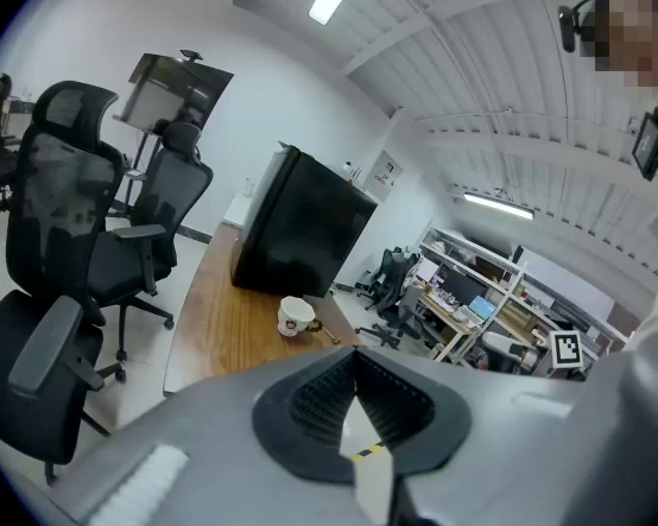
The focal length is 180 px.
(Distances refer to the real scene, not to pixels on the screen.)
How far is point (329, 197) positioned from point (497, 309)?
2912 millimetres

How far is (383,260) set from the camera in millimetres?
2847

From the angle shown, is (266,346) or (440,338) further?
(440,338)

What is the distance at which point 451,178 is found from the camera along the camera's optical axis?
9.554 feet

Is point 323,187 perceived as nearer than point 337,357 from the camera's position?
No

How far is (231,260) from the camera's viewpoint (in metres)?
0.700

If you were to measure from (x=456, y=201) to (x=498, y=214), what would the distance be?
1000 millimetres

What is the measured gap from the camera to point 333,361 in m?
0.089

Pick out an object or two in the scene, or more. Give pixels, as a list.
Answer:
- cup (295, 316)

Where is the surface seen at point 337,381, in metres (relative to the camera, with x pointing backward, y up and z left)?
(-0.088, -0.065, -0.004)

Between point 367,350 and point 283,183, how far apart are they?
1.663 ft

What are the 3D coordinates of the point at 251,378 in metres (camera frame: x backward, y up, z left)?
(-0.072, -0.052, 0.036)

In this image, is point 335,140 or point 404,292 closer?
point 404,292

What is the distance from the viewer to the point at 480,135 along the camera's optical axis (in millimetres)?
1469

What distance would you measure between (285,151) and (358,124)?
2.176m

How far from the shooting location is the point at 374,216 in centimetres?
256.5

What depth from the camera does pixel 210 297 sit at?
481mm

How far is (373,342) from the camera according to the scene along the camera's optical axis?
2002mm
